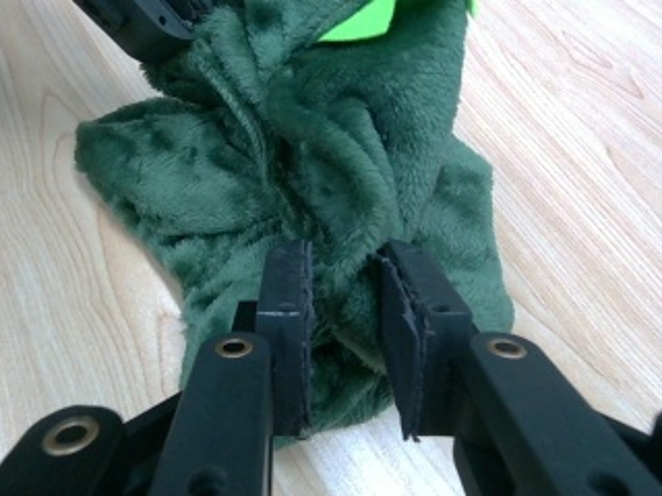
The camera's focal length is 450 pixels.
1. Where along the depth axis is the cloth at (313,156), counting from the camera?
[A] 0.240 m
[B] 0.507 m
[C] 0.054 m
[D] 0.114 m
[D] 0.114 m
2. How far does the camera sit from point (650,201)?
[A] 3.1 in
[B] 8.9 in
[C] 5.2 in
[B] 8.9 in
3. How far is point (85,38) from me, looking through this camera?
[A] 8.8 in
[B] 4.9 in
[A] 8.8 in
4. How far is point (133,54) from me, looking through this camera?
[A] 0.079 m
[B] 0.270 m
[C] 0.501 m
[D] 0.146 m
[D] 0.146 m
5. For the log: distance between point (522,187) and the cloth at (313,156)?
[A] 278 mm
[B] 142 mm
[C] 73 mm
[B] 142 mm
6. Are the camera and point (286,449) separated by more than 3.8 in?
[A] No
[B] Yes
[B] Yes
